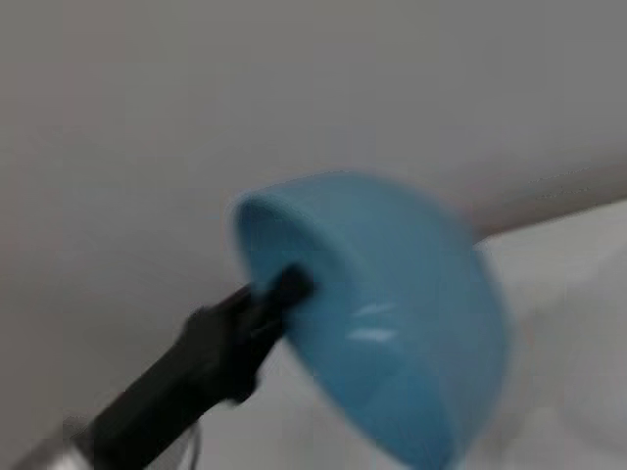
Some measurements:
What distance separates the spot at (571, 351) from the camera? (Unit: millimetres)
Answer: Maybe 407 mm.
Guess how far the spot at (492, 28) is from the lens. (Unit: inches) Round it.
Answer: Somewhere near 16 in.
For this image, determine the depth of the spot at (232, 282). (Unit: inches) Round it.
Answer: Looks like 33 in.
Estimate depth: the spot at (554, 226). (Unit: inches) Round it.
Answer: 19 in or so.
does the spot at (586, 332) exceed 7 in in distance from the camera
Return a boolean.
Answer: True
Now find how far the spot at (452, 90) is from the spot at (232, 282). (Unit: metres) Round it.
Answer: About 0.48 m.
